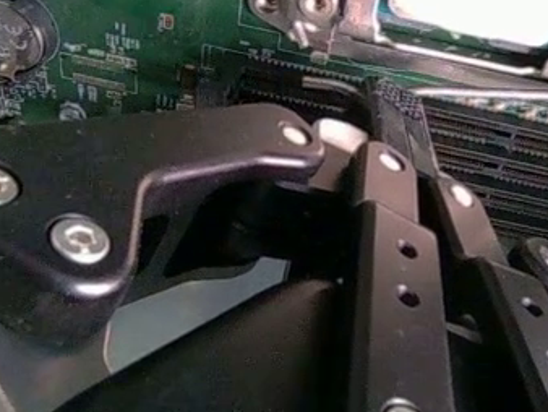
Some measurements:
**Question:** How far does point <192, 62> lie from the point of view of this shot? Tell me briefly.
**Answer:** The camera is 16.9 cm from point <192, 62>.

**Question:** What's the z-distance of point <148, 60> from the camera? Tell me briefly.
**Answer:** Roughly 17.1 cm.

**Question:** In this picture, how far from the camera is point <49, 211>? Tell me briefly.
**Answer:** About 7.6 cm.

